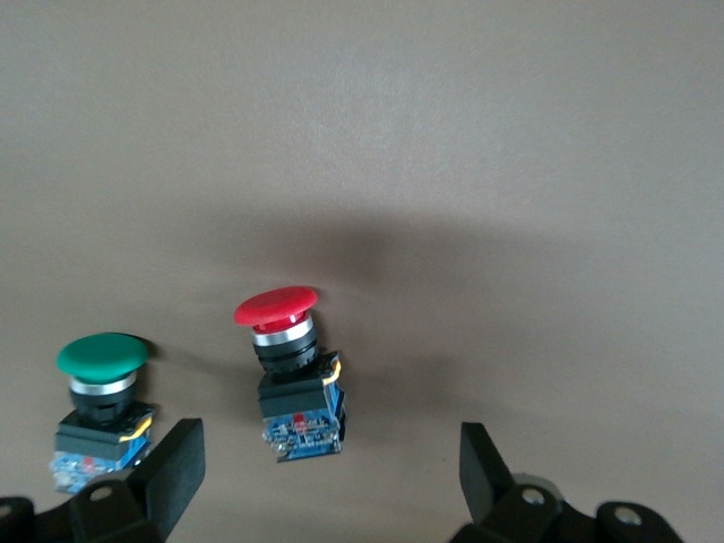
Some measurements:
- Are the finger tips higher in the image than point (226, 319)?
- no
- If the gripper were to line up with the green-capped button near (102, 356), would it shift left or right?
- left
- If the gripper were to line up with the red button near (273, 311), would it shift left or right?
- left
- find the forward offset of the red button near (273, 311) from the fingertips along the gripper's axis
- 3.1 centimeters
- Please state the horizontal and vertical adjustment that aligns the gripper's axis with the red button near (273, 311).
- left 2.8 centimeters, up 4.0 centimeters
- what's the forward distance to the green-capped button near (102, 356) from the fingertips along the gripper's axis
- 4.6 centimeters
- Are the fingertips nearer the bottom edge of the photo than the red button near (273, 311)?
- yes
